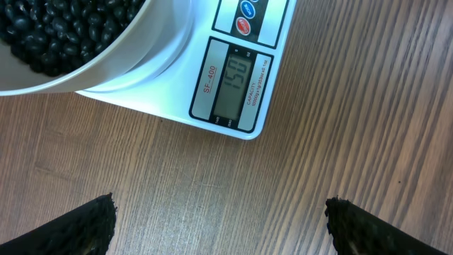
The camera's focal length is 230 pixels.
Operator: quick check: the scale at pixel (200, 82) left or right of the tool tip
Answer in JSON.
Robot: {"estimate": "left"}
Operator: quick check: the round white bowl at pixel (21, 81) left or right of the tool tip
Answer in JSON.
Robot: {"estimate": "left"}
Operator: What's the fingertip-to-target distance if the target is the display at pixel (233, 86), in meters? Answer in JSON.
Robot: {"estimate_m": 0.115}
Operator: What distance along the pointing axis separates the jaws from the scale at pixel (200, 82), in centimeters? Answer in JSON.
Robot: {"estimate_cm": 11.2}
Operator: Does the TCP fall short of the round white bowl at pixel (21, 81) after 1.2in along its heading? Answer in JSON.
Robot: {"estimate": true}
